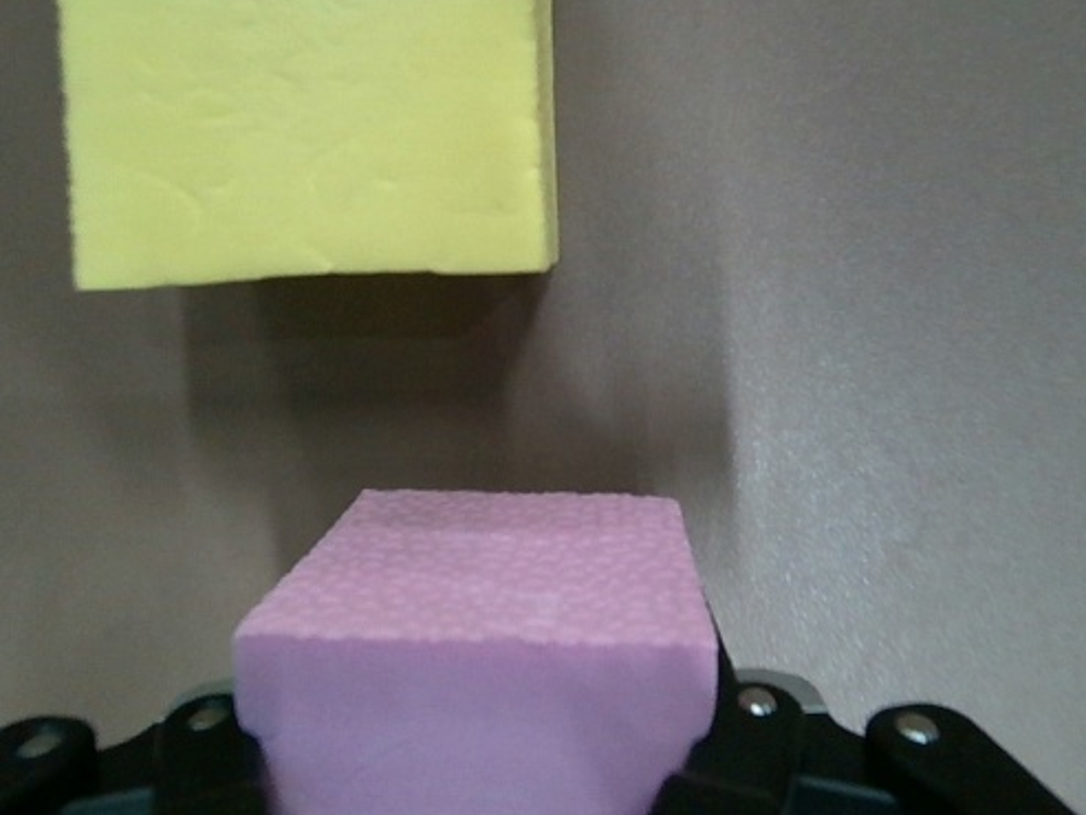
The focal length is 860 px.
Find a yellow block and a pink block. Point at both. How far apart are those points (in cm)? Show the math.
Yellow block: pixel (307, 56), depth ≈ 10.8 cm
Pink block: pixel (479, 661), depth ≈ 10.4 cm
Gap across the image ≈ 7.9 cm
Depth gap = 10.8 - 10.4 = 0.4 cm
Total distance = sqrt(gap across the image^2 + depth gap^2) = sqrt(7.9^2 + 0.4^2) = 7.9 cm
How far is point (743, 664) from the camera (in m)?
0.175
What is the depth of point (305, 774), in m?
0.107
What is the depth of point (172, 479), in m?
0.176
